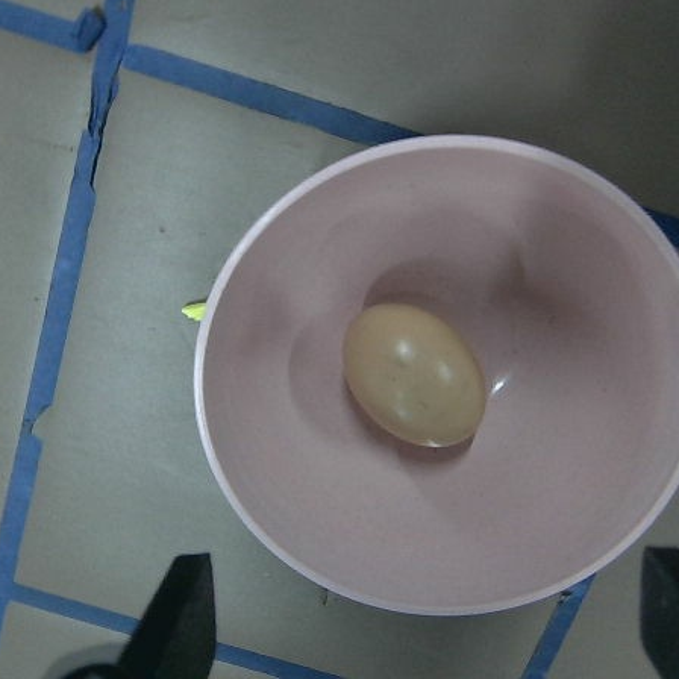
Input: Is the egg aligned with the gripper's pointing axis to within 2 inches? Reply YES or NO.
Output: YES
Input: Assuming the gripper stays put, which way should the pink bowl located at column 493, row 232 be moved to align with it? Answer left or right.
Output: left
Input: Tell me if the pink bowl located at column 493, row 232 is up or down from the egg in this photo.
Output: up
